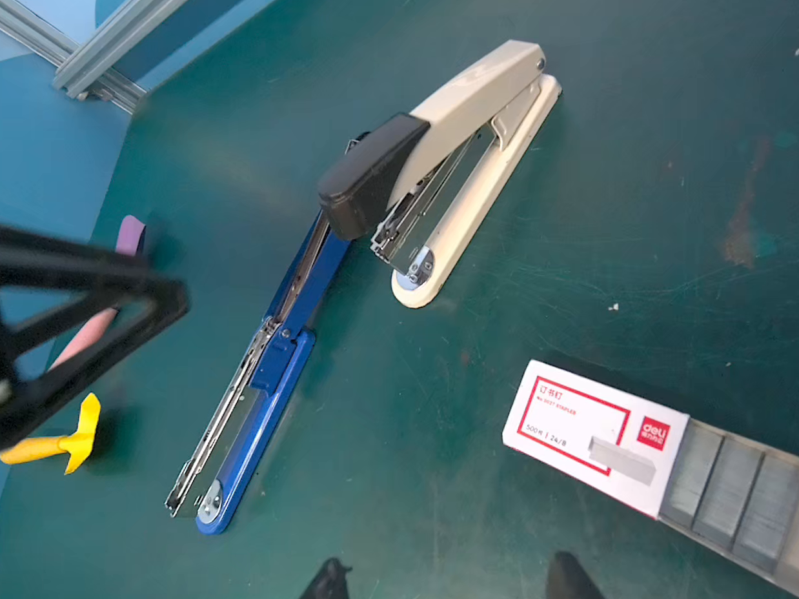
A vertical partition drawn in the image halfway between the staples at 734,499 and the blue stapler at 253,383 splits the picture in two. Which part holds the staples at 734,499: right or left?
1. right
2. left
1.

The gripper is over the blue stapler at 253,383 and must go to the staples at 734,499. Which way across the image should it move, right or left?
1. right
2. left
1.

